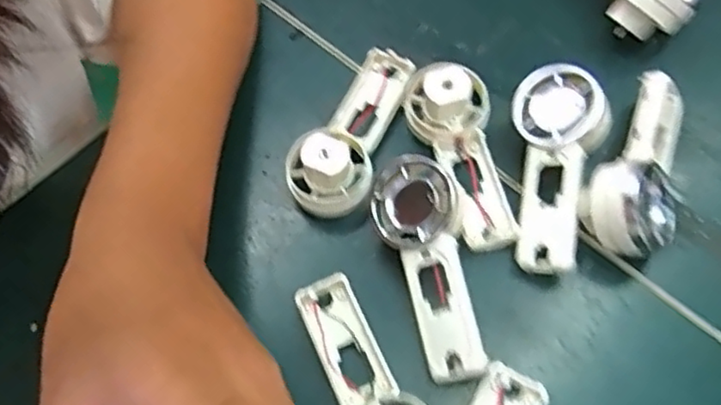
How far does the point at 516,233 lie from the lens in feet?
0.97

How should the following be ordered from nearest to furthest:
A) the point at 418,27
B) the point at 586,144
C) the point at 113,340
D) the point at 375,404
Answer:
1. the point at 113,340
2. the point at 375,404
3. the point at 586,144
4. the point at 418,27

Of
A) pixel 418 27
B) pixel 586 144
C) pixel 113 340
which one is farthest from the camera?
pixel 418 27

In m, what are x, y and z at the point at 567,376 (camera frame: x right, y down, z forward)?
(0.087, 0.073, 0.281)

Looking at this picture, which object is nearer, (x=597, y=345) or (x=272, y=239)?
(x=597, y=345)

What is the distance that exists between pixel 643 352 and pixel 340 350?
0.13 m

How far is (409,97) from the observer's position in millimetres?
329

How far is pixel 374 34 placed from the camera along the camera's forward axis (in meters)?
0.36

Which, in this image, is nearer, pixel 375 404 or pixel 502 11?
pixel 375 404

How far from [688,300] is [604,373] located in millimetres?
51

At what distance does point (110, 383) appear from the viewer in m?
0.20

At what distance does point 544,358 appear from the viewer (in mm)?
284

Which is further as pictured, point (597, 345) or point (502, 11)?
point (502, 11)

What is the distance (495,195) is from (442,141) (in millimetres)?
36

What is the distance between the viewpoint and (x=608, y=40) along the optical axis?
1.139ft

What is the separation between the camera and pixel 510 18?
1.192 ft

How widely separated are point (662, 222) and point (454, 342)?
0.342 ft

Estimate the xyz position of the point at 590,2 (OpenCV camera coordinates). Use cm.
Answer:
(12.3, -10.7, 35.6)

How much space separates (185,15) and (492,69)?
6.28 inches

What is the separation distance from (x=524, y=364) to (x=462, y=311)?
3.8 centimetres

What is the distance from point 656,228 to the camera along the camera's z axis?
0.29 meters

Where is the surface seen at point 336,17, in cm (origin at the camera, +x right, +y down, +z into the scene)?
(-1.3, -10.3, 36.9)

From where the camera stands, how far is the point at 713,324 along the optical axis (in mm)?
287
